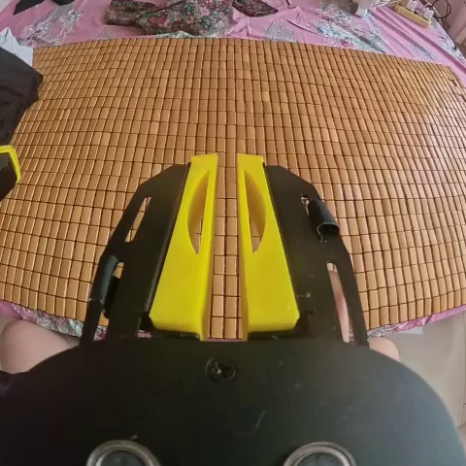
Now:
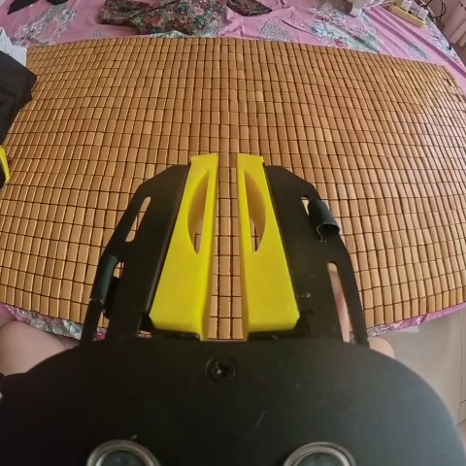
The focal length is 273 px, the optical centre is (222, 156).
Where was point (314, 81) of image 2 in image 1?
[319, 81]
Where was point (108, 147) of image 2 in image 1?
[114, 147]
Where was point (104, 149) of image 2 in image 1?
[111, 149]
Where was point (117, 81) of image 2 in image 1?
[124, 81]
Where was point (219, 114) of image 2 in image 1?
[226, 114]
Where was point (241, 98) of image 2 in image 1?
[247, 99]
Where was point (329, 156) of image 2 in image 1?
[335, 157]
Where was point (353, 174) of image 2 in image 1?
[359, 174]
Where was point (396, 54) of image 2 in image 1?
[402, 55]
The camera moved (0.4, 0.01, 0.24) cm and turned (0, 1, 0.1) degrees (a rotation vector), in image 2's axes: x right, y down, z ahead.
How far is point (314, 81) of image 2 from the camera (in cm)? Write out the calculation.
In image 1: (319, 81)
Lens distortion: too large to triangulate
Estimated depth ≈ 74.4 cm
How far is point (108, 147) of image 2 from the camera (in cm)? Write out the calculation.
In image 1: (114, 147)
Lens distortion: too large to triangulate
Estimated depth ≈ 60.4 cm
